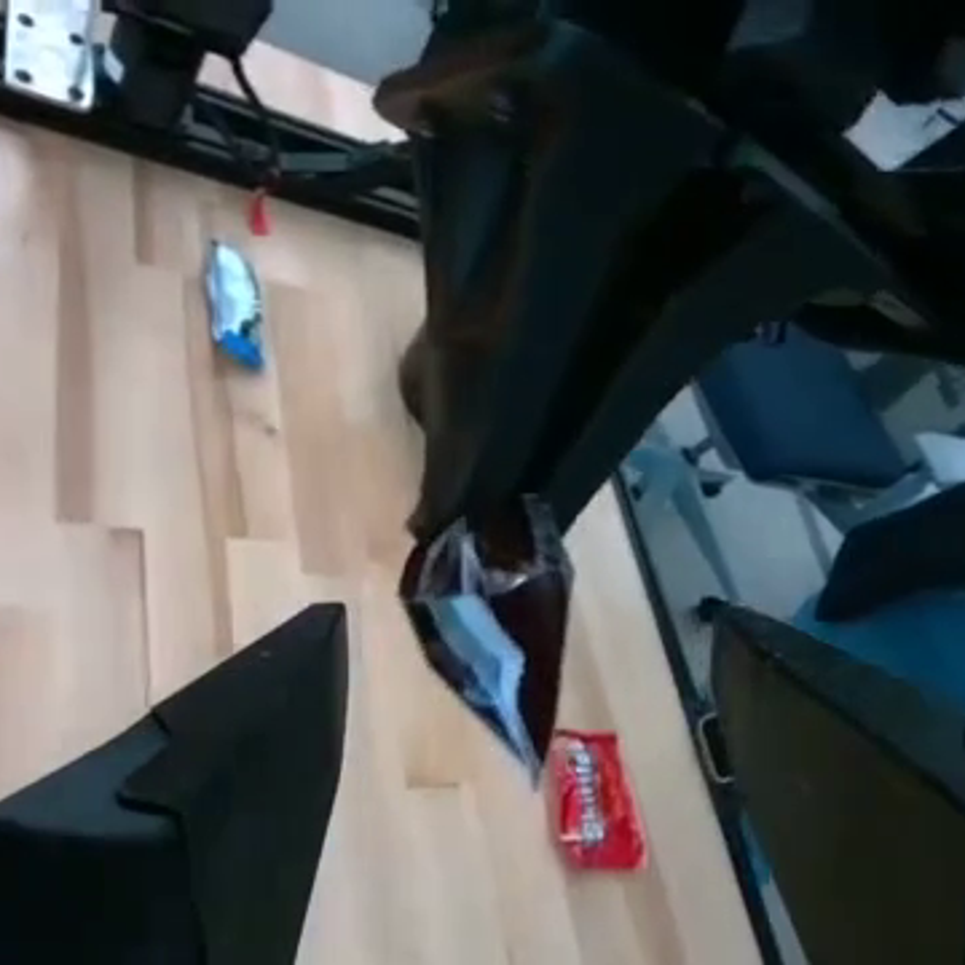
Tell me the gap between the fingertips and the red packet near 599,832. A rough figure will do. about 17 inches
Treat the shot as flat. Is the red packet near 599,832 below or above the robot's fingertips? below
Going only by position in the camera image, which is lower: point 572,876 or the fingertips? point 572,876
